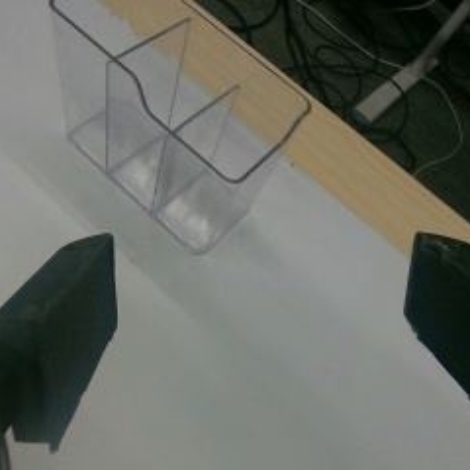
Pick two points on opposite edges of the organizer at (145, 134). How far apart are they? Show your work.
Physical size ≈ 11.3 cm
Opposite edges: (96, 165), (217, 29)
Size in the image = sqrt((217 - 96)^2 + (165 - 29)^2) = 182 px
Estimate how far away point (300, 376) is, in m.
0.255
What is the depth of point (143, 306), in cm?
25.2
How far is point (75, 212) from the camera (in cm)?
26.8
